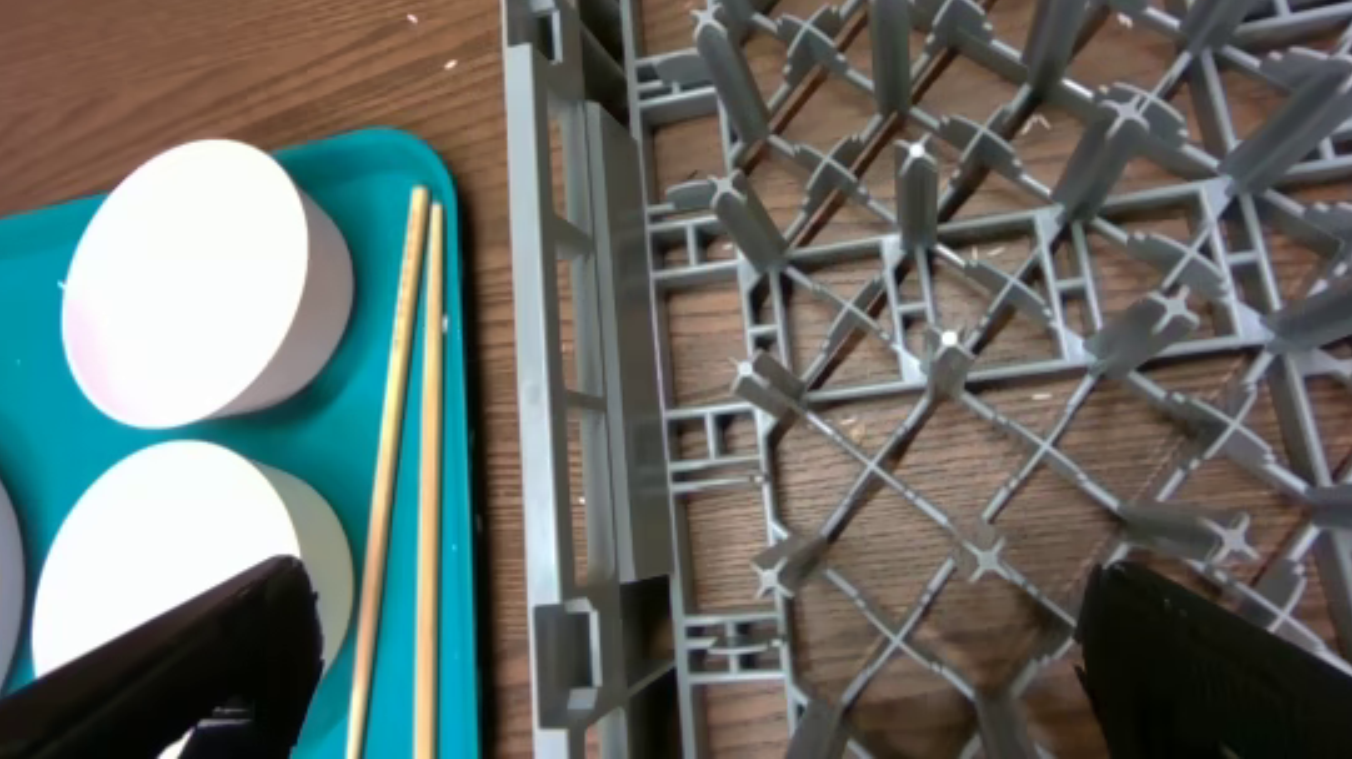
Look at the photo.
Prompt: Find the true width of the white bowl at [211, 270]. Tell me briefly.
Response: Close to 0.119 m.

